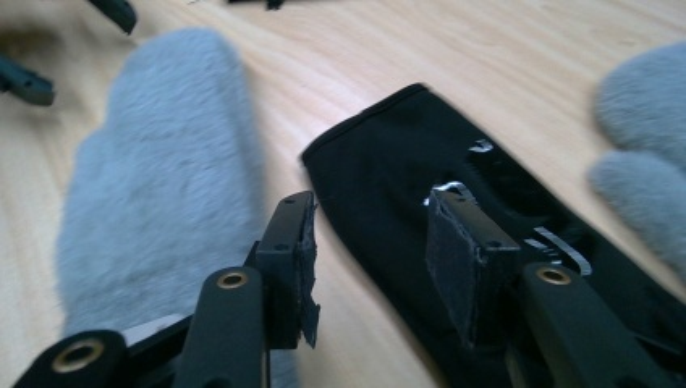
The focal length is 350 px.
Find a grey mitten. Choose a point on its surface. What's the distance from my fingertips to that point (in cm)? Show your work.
Where the fingertips would meet: pixel (370, 214), depth ≈ 11.2 cm
Grey mitten: pixel (162, 222), depth ≈ 14.2 cm
Forward = object depth - fingertip depth = 14.2 - 11.2 = 3.0 cm
Right of the fingertips ≈ -8.2 cm
Down from the fingertips ≈ 0.5 cm
Distance = sqrt(forward^2 + right^2 + down^2) = sqrt(3.0^2 + (-8.2)^2 + 0.5^2) = 8.7 cm
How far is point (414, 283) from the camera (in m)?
0.14
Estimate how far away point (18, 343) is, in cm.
15.0
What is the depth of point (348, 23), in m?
0.26
